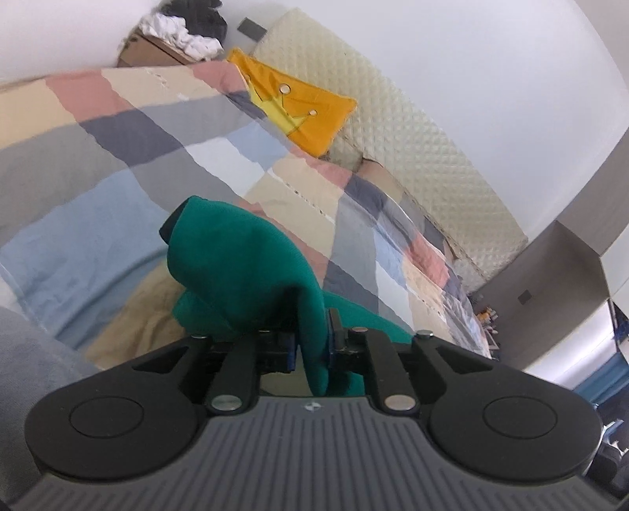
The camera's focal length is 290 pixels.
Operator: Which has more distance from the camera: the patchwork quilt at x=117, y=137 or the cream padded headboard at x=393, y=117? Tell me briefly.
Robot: The cream padded headboard is deeper.
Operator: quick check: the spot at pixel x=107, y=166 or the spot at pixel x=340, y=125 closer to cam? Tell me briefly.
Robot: The spot at pixel x=107, y=166 is nearer.
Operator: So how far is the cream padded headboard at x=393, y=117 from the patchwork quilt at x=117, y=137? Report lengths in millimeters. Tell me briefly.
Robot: Around 1202mm.
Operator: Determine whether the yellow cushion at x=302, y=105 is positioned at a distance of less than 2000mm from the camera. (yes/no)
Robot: yes
